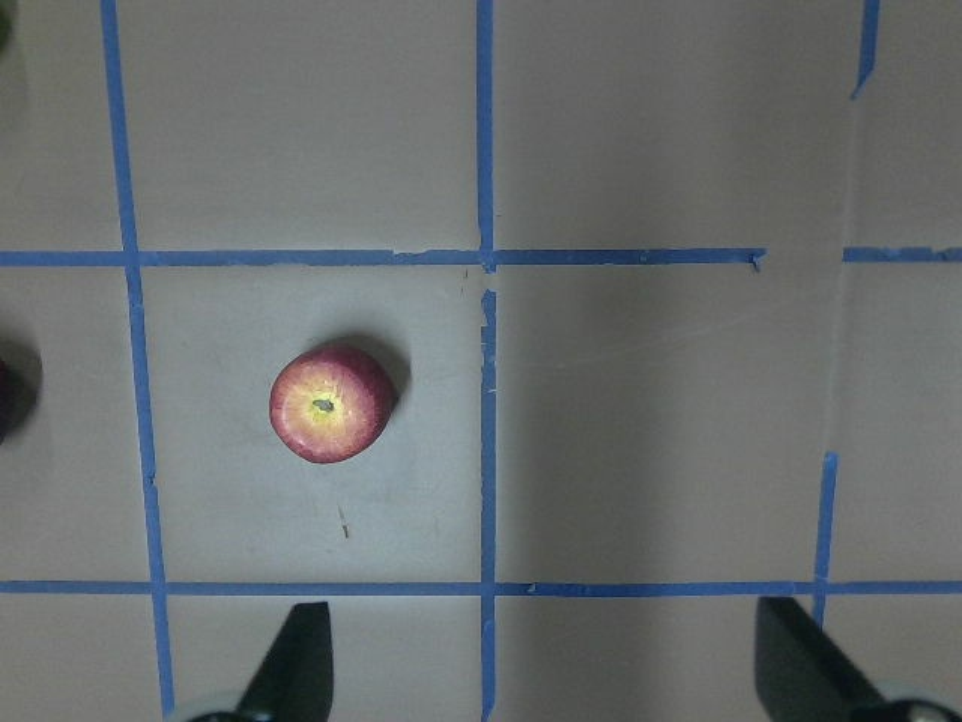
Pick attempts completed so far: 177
Prompt: Shift the hand to face the spot seen at x=332, y=403: how much over and up or down, in metres? Answer in a sentence.
Response: Jog 0.106 m left and 0.004 m up.

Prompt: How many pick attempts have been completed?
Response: 177 pick attempts

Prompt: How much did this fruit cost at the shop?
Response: Can't tell from the photo.

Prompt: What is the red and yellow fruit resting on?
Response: The apple is resting on a greyish surface marked with blue tape.

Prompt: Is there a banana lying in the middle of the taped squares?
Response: No, I don't see a banana there.

